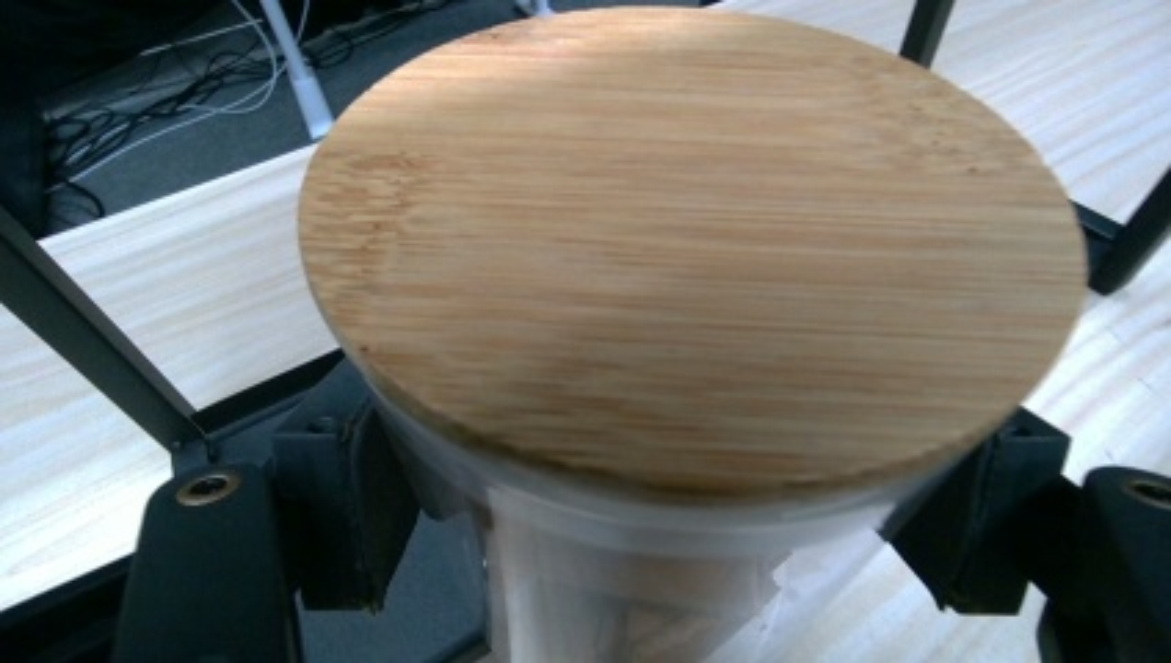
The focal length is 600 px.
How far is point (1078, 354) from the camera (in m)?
0.194
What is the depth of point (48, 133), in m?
1.594
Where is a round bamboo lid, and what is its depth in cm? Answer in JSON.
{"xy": [694, 247], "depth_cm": 4.6}
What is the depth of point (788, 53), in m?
0.062
